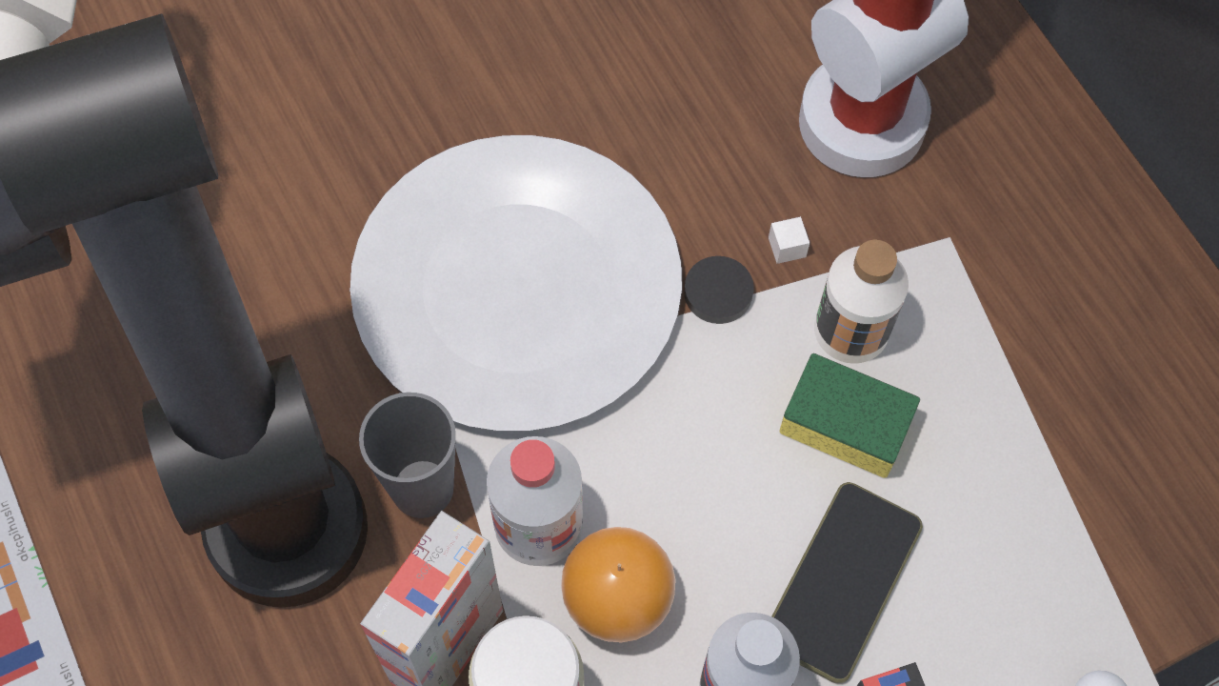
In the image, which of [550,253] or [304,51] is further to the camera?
[304,51]

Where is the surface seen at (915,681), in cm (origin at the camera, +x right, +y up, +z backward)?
(18.8, -20.8, -97.7)

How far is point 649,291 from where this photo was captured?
49.93 inches

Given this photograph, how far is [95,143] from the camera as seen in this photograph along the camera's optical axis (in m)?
0.79

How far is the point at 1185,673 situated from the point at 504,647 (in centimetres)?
101.6

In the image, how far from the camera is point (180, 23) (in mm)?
1388

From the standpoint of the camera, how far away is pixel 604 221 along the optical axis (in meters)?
1.30

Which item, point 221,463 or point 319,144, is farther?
point 319,144

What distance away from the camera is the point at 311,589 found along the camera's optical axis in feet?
3.76

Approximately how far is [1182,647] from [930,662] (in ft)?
0.61

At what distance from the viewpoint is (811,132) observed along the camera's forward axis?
131.5 centimetres

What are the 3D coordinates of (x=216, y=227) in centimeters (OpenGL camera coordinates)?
(-32.2, 9.5, -130.5)

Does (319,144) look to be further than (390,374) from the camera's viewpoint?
Yes

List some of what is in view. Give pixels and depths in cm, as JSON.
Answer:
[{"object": "bottle", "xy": [861, 302], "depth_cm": 117.6}, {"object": "plate", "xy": [516, 282], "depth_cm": 128.1}]

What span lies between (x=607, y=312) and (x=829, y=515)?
23.9 centimetres

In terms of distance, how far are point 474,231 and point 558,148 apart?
99mm

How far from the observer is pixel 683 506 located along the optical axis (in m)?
1.21

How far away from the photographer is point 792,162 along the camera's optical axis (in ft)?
4.38
